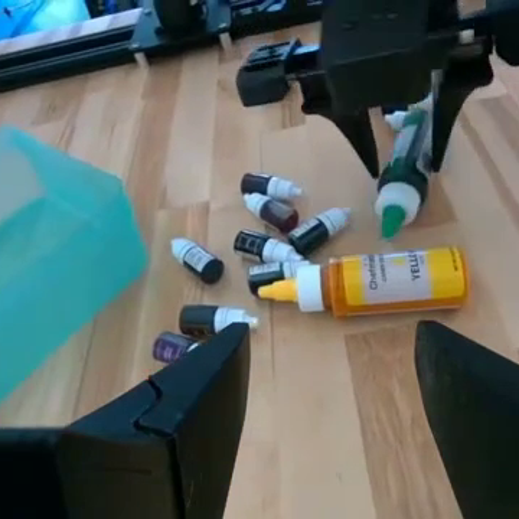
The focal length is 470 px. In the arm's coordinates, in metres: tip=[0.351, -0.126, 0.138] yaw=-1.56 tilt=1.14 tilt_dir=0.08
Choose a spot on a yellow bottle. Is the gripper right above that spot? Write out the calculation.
Yellow bottle: at (389, 281)
Going straight down, the gripper lands: below the picture
Gap right in the picture: about 0.028 m
Gap up in the picture: about 0.110 m
Picture right, in the arm's axes = (cos(yaw), sin(yaw)) = (cos(-1.56), sin(-1.56)) = (0.011, -1.000)
Picture up, in the arm's axes = (-sin(yaw), cos(yaw)) = (1.000, 0.011)
Move = gap right * picture right + gap up * picture up = 0.028 * (0.011, -1.000) + 0.110 * (1.000, 0.011) = (0.110, -0.027) m
Goal = tip + move = (0.351, -0.126) + (0.110, -0.027) = (0.461, -0.153) m
Distance to move = sqrt(0.110^2 + (-0.027)^2) = 0.113 m
Lined up (within 0.02 m)? 0.113 >= 0.02, so no
